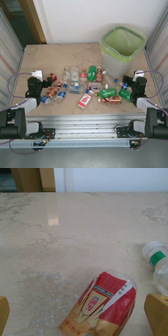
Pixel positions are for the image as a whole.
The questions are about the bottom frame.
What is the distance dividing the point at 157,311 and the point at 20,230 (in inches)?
12.78

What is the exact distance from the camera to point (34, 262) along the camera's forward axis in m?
0.261

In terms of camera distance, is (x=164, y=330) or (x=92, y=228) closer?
(x=164, y=330)

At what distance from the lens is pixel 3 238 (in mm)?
302

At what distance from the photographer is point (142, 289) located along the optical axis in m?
0.236

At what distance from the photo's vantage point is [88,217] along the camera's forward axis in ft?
1.225

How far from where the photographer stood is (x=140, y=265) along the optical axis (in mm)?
270

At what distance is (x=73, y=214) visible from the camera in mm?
383

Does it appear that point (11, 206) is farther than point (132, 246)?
Yes

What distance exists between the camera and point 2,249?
0.916 ft

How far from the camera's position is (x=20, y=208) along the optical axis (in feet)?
1.285

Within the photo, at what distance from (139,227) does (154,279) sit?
0.171 metres

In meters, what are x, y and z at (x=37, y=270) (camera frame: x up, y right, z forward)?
(-0.035, -0.085, 0.248)

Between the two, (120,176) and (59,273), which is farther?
(120,176)

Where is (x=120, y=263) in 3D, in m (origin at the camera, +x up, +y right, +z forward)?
(-0.022, 0.070, 0.271)

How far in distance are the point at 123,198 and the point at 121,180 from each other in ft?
0.281

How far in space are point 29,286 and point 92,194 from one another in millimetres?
379
